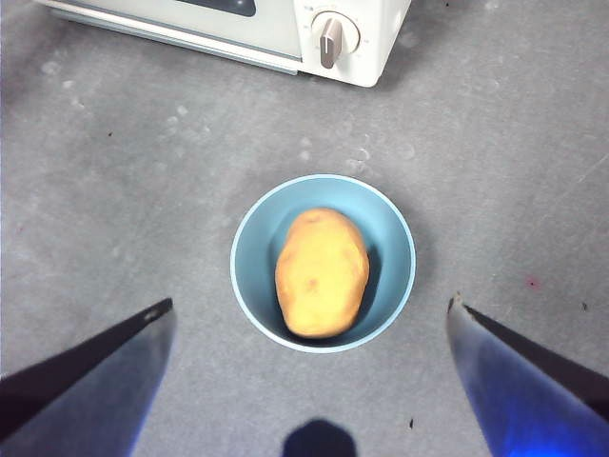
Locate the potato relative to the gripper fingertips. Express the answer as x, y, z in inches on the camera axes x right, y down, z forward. [0.3, 0.0, 5.6]
